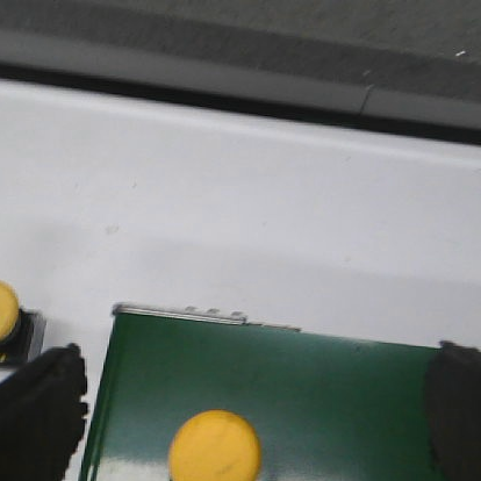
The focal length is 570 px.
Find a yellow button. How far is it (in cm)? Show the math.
Location: (215, 450)
Edges: (169, 459), (259, 459)
Span in the image = 259 − 169 = 90 px
Real span ≈ 3.9 cm
Depth = focal length × real span ÷ span in the image = 570 × 3.9 ÷ 90 = 24.7 cm
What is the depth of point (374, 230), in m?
0.444
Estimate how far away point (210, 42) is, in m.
0.403
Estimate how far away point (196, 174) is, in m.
0.451
